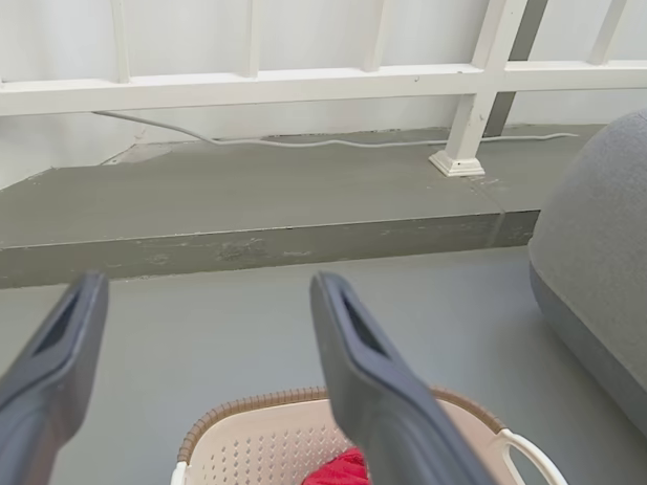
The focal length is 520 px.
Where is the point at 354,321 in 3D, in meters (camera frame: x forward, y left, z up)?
(0.098, -0.005, -0.014)

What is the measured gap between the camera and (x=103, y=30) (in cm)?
85.1

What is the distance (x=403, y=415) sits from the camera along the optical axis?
0.260ft

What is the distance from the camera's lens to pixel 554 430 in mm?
670

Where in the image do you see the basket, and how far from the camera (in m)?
(244,466), 0.465 m

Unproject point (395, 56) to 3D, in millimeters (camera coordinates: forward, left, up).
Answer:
(1116, -139, 379)

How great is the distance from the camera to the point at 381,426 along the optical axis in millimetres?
81

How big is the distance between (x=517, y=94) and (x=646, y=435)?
0.789 meters

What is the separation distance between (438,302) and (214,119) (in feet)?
1.822

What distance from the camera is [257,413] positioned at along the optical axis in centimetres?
45.1

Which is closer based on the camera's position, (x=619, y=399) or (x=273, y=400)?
(x=273, y=400)

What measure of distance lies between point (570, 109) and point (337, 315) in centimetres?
133.5

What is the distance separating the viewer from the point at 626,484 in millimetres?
626

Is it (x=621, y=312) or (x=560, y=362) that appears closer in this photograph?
(x=621, y=312)

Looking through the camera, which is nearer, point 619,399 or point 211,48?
point 619,399

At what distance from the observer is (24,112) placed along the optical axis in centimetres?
69.2

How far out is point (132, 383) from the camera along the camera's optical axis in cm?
61.2

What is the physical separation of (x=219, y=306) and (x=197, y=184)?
25.3 cm
